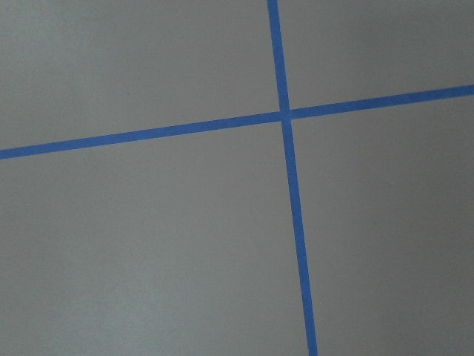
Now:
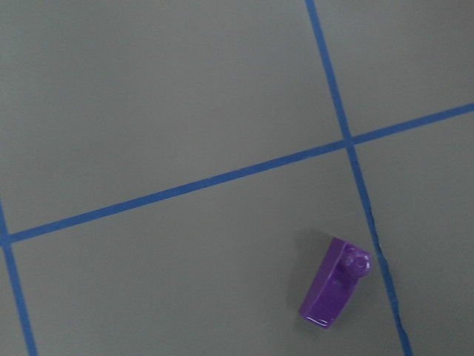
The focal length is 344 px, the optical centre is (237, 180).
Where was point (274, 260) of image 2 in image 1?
out of view
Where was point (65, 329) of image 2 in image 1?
[330, 219]
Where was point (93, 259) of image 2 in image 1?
[373, 151]
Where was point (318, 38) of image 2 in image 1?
out of view
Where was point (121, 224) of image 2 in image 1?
[410, 116]
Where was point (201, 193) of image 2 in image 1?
out of view
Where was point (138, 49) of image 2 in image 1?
out of view
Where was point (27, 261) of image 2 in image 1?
[302, 142]
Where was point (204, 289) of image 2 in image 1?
out of view
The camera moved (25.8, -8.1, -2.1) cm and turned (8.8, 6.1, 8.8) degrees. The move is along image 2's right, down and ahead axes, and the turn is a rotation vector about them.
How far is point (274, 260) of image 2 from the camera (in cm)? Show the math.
Same point in image 1: out of view, so can't triangulate
Depth: about 39.3 cm
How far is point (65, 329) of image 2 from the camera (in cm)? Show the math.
Same point in image 1: (330, 219)
Lens distortion: small
Corrected for the turn = (330, 219) rotated by (-8.8, -6.1, -8.8) degrees = (303, 260)
Parallax in x = 303 - 65 = 238 px
Pixels from centre = 303 - 237 = 66 px
Depth = (focal length * move right - pixels from centre * move ahead) / parallax = (344 * 25.8 - 66 * (-2.1)) / 238 = (8875.2 - (-138.6)) / 238 = 9013.8 / 238 = 37.9 cm
